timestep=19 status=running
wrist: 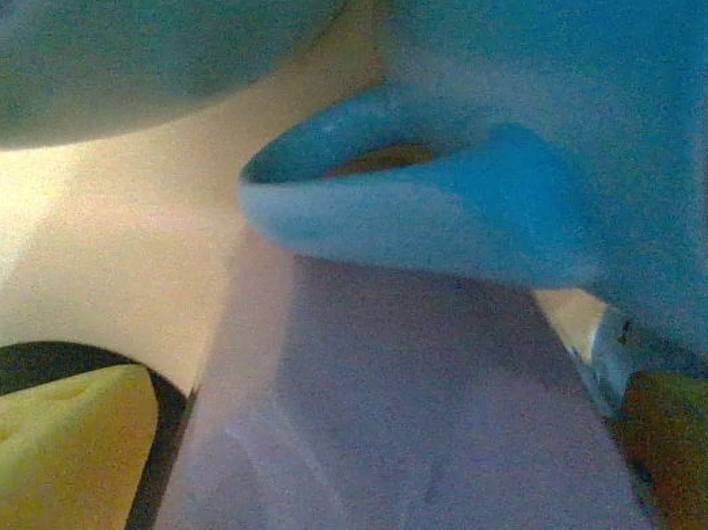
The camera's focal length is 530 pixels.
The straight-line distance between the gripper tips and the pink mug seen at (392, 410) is 3.4 cm.
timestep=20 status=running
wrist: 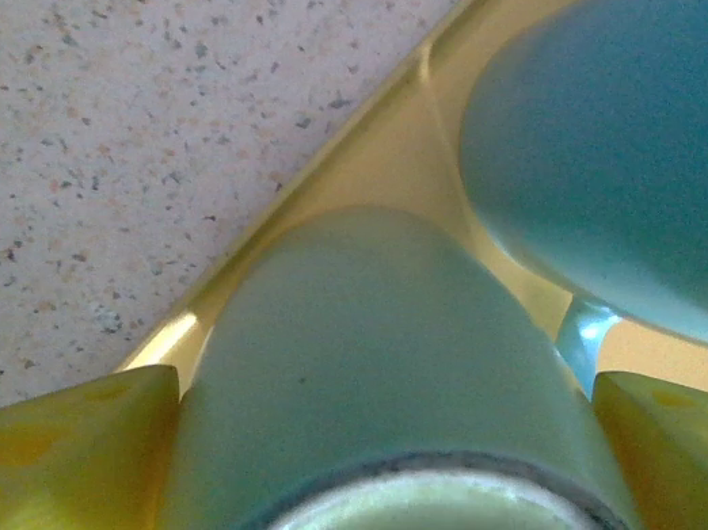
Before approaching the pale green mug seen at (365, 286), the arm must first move 0.4 cm left and 2.0 cm up.
